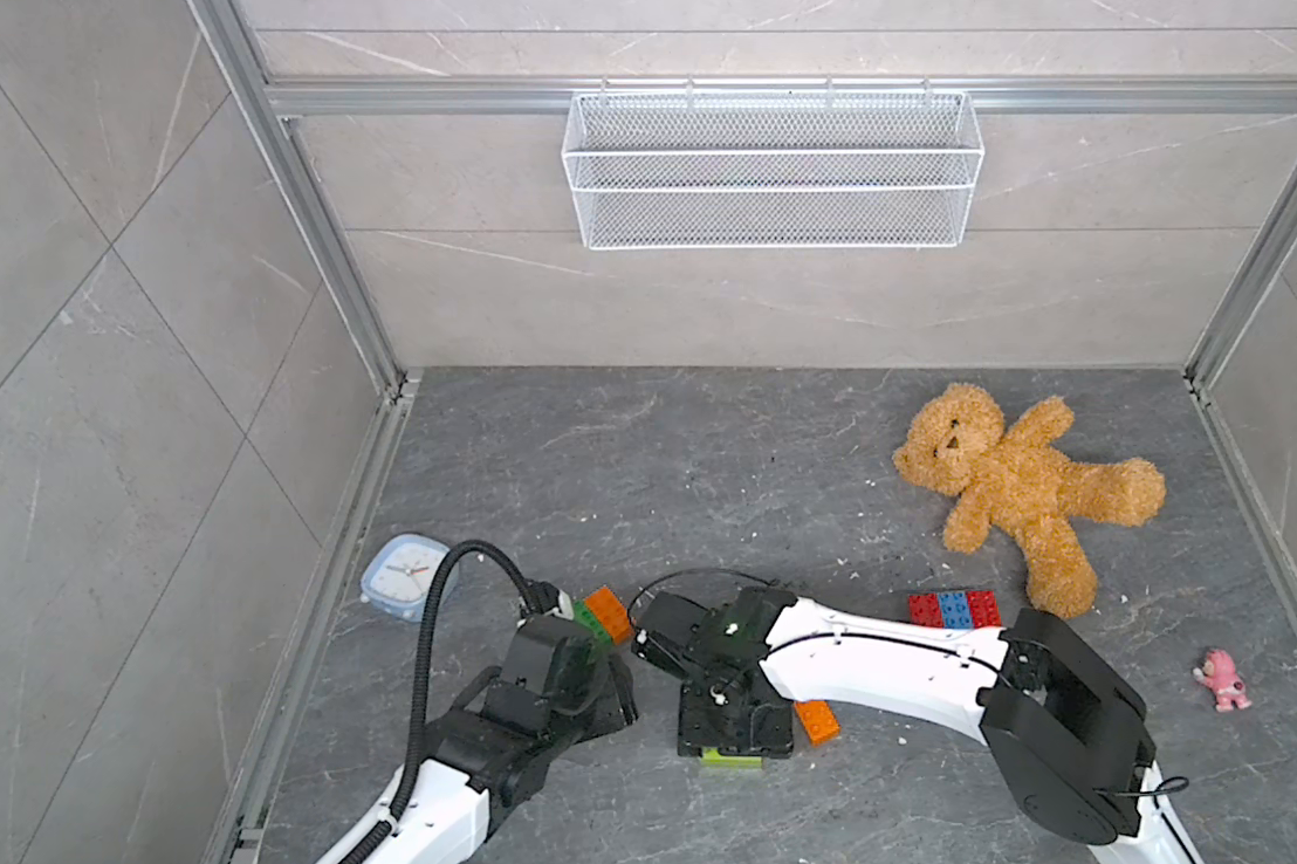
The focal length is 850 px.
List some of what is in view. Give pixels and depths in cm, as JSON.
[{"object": "pink small toy", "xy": [1216, 669], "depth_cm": 91.6}, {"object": "white wire mesh basket", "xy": [889, 179], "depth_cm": 90.0}]
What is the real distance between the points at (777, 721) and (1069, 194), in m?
0.718
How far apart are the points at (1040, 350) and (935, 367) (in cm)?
15.1
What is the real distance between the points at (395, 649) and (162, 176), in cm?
53.0
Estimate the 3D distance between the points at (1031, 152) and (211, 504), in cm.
98.1
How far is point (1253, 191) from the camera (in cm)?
104.8
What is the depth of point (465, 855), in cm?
57.2
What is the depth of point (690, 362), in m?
1.245
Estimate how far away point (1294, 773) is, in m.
0.874
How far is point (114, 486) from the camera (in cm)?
75.1
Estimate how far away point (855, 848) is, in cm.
82.8
